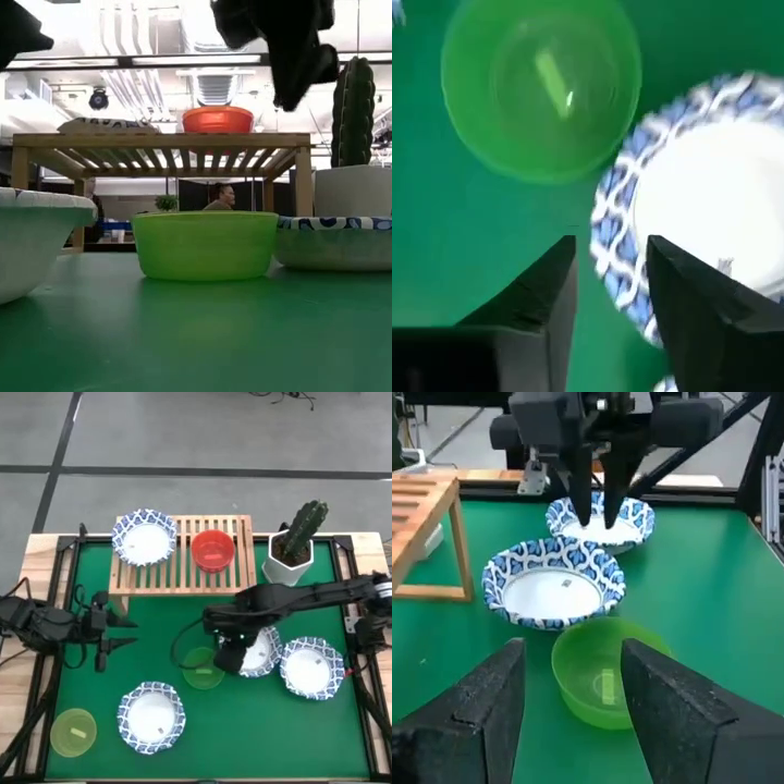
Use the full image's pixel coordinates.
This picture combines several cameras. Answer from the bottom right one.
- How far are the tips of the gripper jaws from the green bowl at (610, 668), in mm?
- 299 mm
